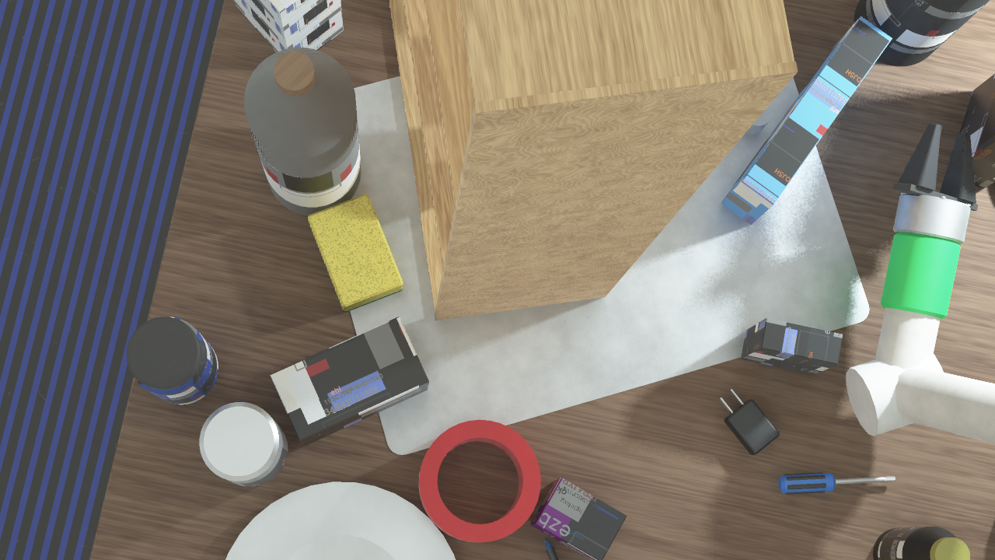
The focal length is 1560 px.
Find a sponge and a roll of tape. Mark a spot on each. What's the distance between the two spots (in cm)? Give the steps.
Sponge: pixel (355, 253), depth ≈ 141.9 cm
Roll of tape: pixel (520, 461), depth ≈ 138.4 cm
Offset across the image ≈ 23.8 cm
Depth offset = 141.9 - 138.4 = 3.5 cm
Straight-line distance = sqrt(offset across the image^2 + depth offset^2) = sqrt(23.8^2 + 3.5^2) = 24.1 cm
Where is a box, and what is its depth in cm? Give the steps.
Position in the image: (350, 381)
Edges: (286, 410), (415, 352)
Size in the image = sqrt((415 - 286)^2 + (410 - 352)^2) = 141 px
Physical size ≈ 12.3 cm
Depth = focal length * physical size / size in the image = 1560 * 12.3 / 141 = 136.1 cm
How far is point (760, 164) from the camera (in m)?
1.402
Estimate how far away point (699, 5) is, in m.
0.775
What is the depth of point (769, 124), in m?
1.503
